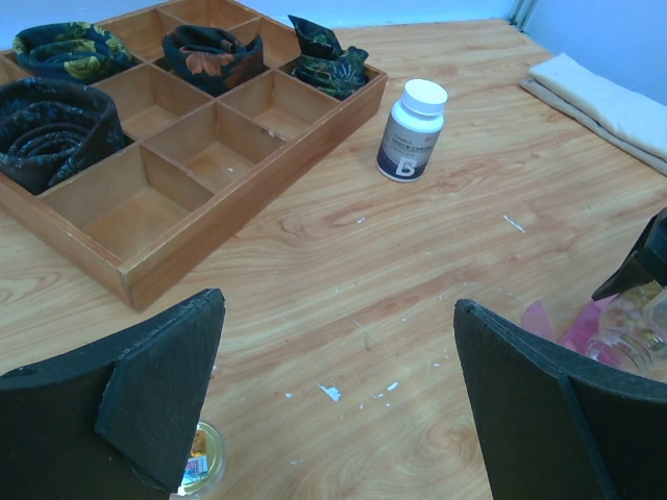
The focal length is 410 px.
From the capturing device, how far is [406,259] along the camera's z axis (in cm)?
34.7

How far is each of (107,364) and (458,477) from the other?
0.768ft

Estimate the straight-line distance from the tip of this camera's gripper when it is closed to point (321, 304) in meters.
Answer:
0.159

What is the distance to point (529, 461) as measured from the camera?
89 mm

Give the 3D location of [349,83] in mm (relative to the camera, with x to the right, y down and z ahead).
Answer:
(10, -173, 413)

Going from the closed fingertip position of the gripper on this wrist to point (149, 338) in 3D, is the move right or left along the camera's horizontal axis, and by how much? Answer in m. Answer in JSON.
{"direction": "left", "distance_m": 0.045}

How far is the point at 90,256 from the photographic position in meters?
0.254

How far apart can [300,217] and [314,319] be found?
0.332 feet

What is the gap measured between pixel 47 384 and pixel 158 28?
506 millimetres

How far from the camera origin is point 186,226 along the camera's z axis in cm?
26.9

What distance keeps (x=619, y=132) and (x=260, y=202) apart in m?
0.479

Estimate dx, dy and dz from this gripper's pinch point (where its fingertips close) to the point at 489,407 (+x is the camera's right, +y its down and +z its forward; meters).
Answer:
(0.043, 0.025, -0.036)

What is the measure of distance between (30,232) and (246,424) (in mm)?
220

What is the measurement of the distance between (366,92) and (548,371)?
387mm

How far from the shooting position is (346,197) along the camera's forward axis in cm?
38.3

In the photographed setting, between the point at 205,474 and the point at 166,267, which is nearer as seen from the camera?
the point at 205,474

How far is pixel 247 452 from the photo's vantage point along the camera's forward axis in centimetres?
23.6

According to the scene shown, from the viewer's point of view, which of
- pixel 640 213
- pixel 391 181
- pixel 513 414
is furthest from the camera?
pixel 640 213

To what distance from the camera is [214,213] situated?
0.289m

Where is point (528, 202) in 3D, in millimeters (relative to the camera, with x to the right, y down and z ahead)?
(198, -54, 425)

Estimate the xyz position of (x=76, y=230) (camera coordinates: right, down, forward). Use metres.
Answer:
(-0.165, -0.014, 0.252)

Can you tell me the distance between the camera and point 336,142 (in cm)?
41.8

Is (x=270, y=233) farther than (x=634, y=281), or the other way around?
(x=270, y=233)

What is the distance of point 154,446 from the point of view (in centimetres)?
9.7

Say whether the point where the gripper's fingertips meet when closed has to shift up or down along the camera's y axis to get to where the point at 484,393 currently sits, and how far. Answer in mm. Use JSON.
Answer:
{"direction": "down", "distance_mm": 22}

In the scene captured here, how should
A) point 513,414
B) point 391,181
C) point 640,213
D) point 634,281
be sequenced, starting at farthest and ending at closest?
point 640,213 → point 391,181 → point 634,281 → point 513,414

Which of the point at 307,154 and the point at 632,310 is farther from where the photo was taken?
the point at 307,154
